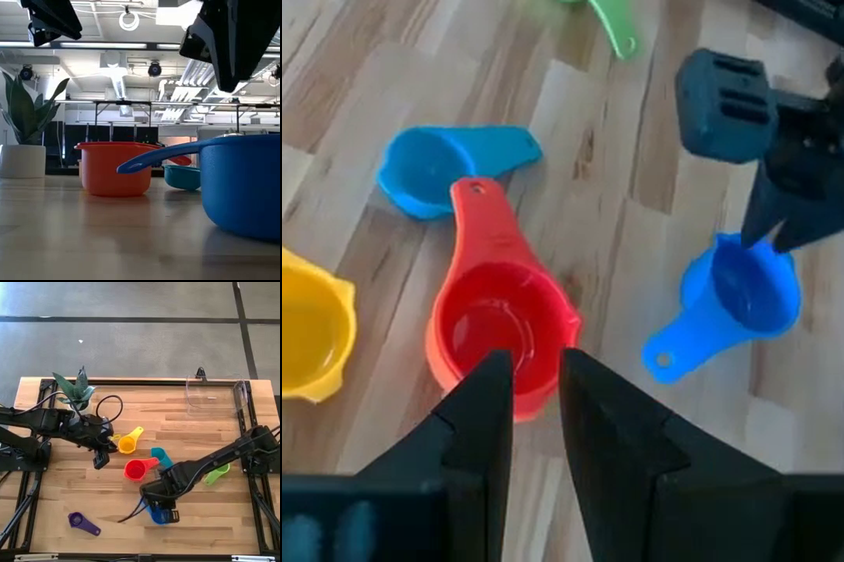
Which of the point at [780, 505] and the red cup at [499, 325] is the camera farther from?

red cup at [499, 325]

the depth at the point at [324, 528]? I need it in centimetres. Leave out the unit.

3.4

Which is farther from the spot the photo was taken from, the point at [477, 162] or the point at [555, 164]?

point at [555, 164]

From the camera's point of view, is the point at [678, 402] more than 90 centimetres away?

no

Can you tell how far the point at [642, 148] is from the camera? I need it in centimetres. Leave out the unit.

44.2

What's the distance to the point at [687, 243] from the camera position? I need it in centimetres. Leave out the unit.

42.7

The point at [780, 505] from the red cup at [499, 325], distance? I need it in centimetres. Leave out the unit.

28.5

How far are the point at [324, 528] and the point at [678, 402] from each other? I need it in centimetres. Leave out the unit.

36.1

